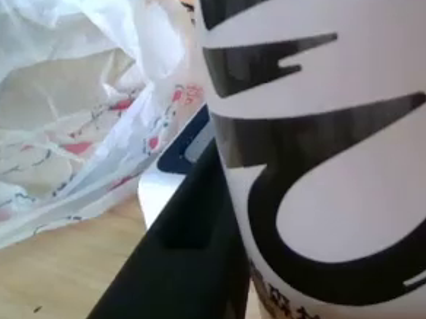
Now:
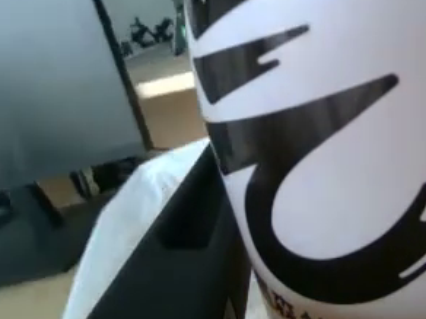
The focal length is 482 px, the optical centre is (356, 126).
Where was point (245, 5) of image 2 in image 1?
moved
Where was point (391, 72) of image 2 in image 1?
moved
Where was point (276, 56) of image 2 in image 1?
moved
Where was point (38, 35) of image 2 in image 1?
out of view
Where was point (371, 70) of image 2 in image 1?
moved
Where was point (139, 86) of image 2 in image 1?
out of view
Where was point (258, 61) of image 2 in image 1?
moved
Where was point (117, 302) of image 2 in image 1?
on the gripper
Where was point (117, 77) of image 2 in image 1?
out of view
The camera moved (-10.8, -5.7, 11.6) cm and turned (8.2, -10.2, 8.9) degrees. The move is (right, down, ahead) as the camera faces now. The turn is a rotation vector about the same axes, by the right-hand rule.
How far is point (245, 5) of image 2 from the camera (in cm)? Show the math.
In image 1: it moved, so can't triangulate
Estimated depth: about 6.2 cm
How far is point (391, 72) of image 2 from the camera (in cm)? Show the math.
In image 1: it moved, so can't triangulate
Estimated depth: about 6.0 cm
